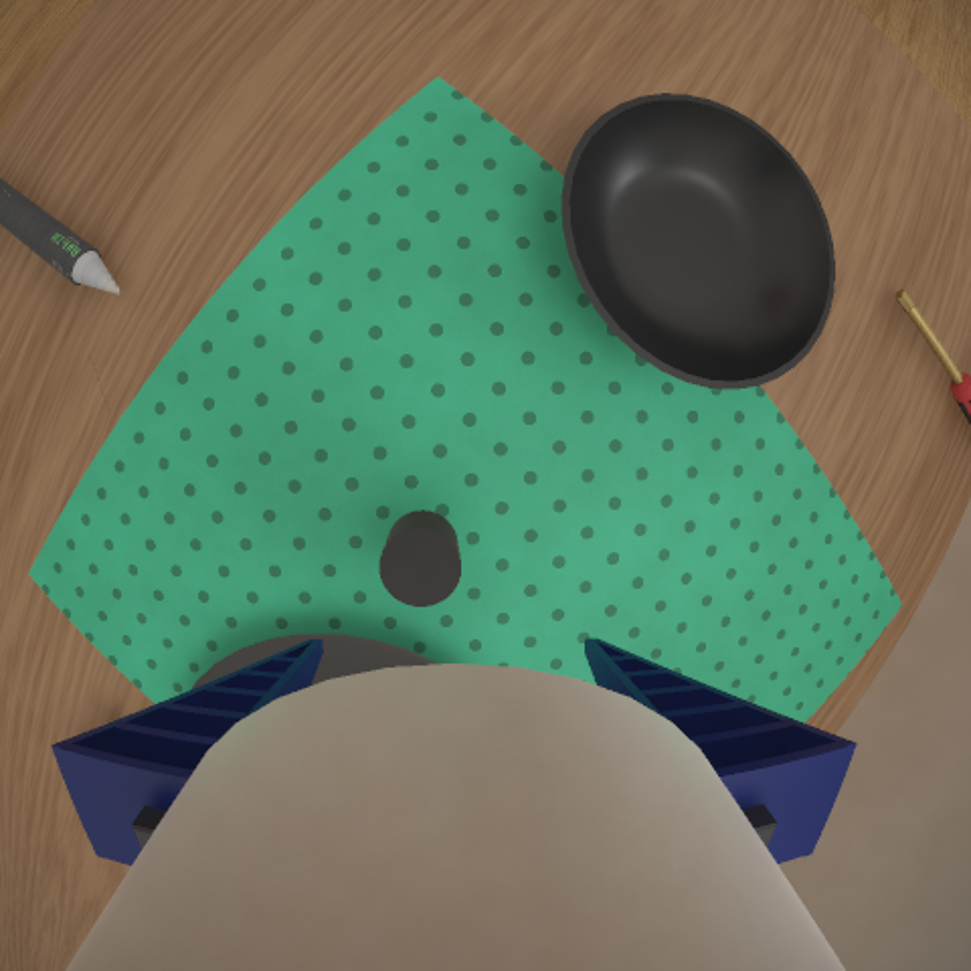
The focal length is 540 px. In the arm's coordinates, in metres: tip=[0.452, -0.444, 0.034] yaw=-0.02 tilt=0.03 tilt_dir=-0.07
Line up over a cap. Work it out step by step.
Cap: pixel (421, 559)
Going straight down, the gripper lands at: (448, 573)
Error right in the image ≈ -0.010 m
Error up in the image ≈ 0.015 m
Image right, in the arm's axes = (cos(yaw), sin(yaw)) = (cos(-0.02), sin(-0.02)) = (1.000, -0.020)
Image up, in the arm's axes = (-sin(yaw), cos(yaw)) = (0.020, 1.000)
Move = error right · image right + error up · image up = -0.010 · (1.000, -0.020) + 0.015 · (0.020, 1.000) = (-0.010, 0.015) m
Goal = tip + move = (0.452, -0.444) + (-0.010, 0.015) = (0.442, -0.429) m
Length of the move = √((-0.010)² + 0.015²) = 0.018 m
Lined up to begin with (within 0.02 m)? 0.018 < 0.02, so yes
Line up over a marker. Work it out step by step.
Marker: pixel (35, 227)
Going straight down, the gripper lands at: (448, 573)
Error right in the image ≈ -0.181 m
Error up in the image ≈ 0.152 m
Image right, in the arm's axes = (cos(yaw), sin(yaw)) = (cos(-0.02), sin(-0.02)) = (1.000, -0.020)
Image up, in the arm's axes = (-sin(yaw), cos(yaw)) = (0.020, 1.000)
Move = error right · image right + error up · image up = -0.181 · (1.000, -0.020) + 0.152 · (0.020, 1.000) = (-0.178, 0.156) m
Goal = tip + move = (0.452, -0.444) + (-0.178, 0.156) = (0.274, -0.288) m
Length of the move = √((-0.178)² + 0.156²) = 0.237 m
Lined up to begin with (within 0.02 m)? 0.237 ≥ 0.02, so no
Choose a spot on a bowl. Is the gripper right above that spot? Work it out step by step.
Bowl: pixel (698, 241)
Going straight down, the gripper lands at: (448, 573)
Error right in the image ≈ 0.102 m
Error up in the image ≈ 0.136 m
Image right, in the arm's axes = (cos(yaw), sin(yaw)) = (cos(-0.02), sin(-0.02)) = (1.000, -0.020)
Image up, in the arm's axes = (-sin(yaw), cos(yaw)) = (0.020, 1.000)
Move = error right · image right + error up · image up = 0.102 · (1.000, -0.020) + 0.136 · (0.020, 1.000) = (0.105, 0.134) m
Goal = tip + move = (0.452, -0.444) + (0.105, 0.134) = (0.557, -0.310) m
Length of the move = √(0.105² + 0.134²) = 0.170 m
Lined up (within 0.02 m)? 0.170 ≥ 0.02, so no
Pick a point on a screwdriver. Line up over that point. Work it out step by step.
Screwdriver: pixel (959, 383)
Going straight down, the gripper lands at: (448, 573)
Error right in the image ≈ 0.273 m
Error up in the image ≈ 0.090 m
Image right, in the arm's axes = (cos(yaw), sin(yaw)) = (cos(-0.02), sin(-0.02)) = (1.000, -0.020)
Image up, in the arm's axes = (-sin(yaw), cos(yaw)) = (0.020, 1.000)
Move = error right · image right + error up · image up = 0.273 · (1.000, -0.020) + 0.090 · (0.020, 1.000) = (0.275, 0.085) m
Goal = tip + move = (0.452, -0.444) + (0.275, 0.085) = (0.727, -0.359) m
Length of the move = √(0.275² + 0.085²) = 0.288 m
Lined up to begin with (within 0.02 m)? 0.288 ≥ 0.02, so no
